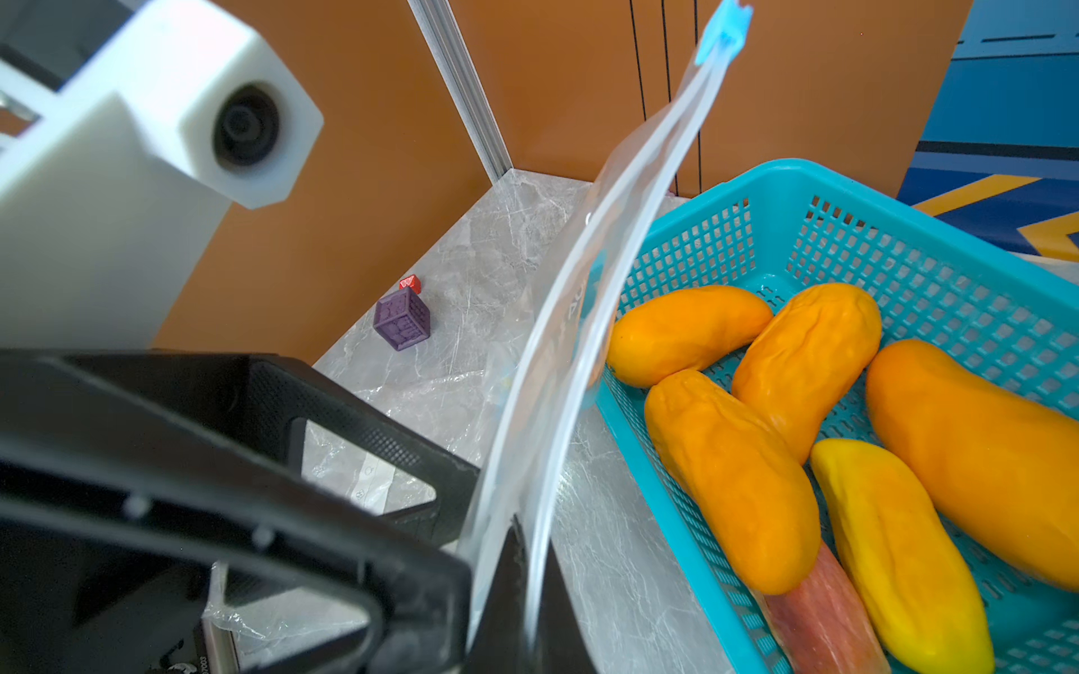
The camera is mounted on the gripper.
[request] After a vertical flip (top swapped with bottom), which half of the image would the mangoes be in, right or left?
a. right
b. left
[reply] a.
[request] Suppose the image is cut down the middle and the two halves trade places. Would the mangoes then sit in the left-hand half?
a. no
b. yes
[reply] b.
